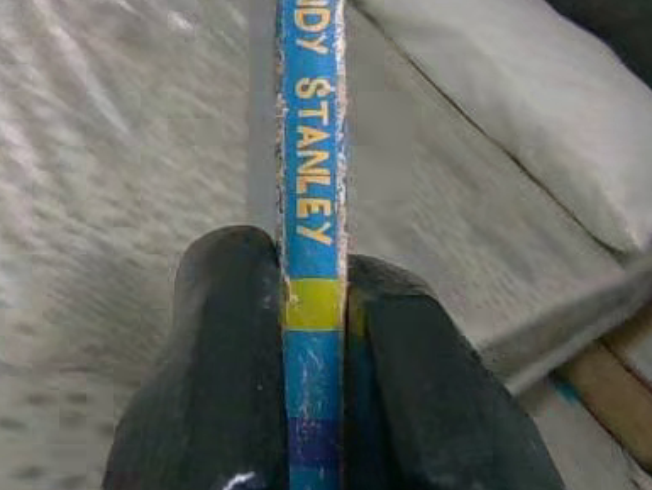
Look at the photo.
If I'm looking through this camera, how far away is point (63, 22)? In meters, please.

0.499 meters

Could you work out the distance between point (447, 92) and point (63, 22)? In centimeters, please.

67.1 centimeters

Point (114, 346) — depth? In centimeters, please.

31.4 centimeters

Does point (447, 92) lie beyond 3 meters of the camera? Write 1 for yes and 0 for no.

0

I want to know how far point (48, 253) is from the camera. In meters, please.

0.330 meters

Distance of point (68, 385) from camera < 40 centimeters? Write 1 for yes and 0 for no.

1

